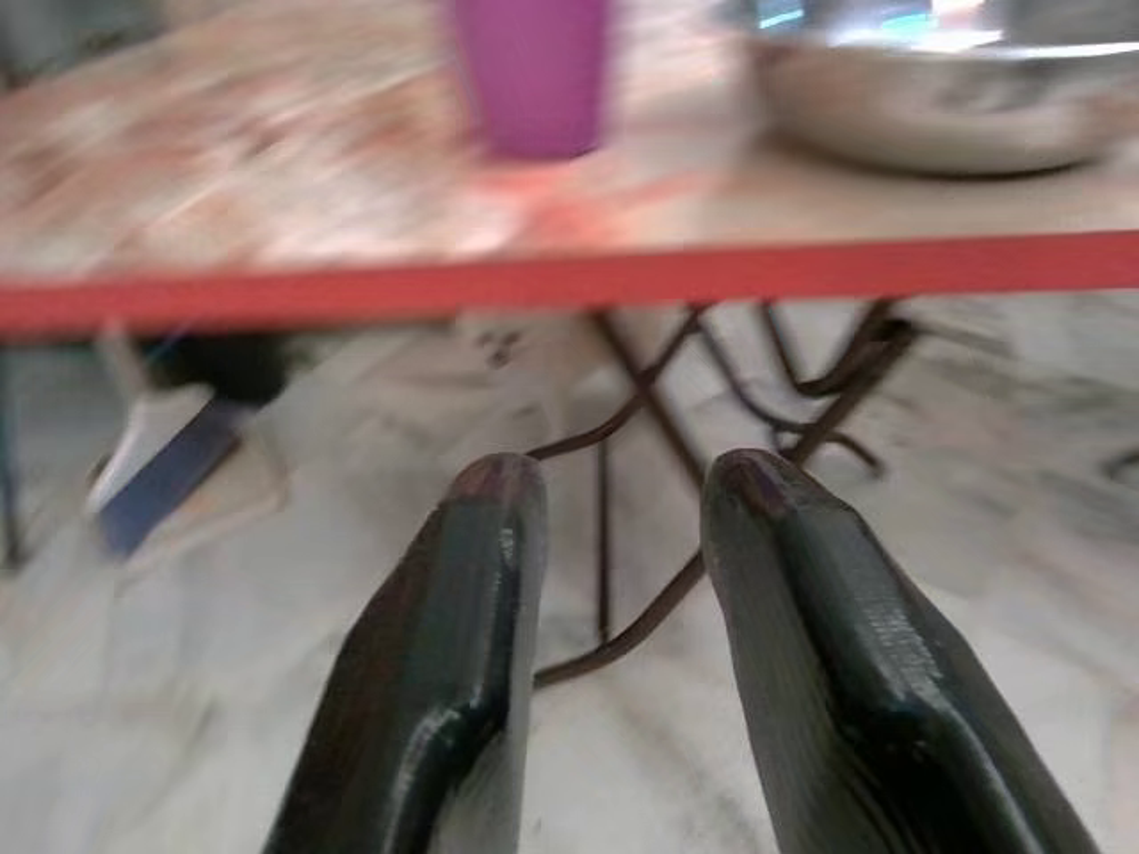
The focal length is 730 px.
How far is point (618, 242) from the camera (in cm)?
21.8
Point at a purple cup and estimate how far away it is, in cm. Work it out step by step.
Pixel: (529, 73)
Endpoints: (467, 80), (605, 80)
Apparent size = 605 - 467 = 138 px
True size ≈ 5.1 cm
Distance = focal length * true size / apparent size = 730 * 5.1 / 138 = 27.0 cm
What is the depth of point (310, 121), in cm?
35.8
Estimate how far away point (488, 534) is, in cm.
7.1
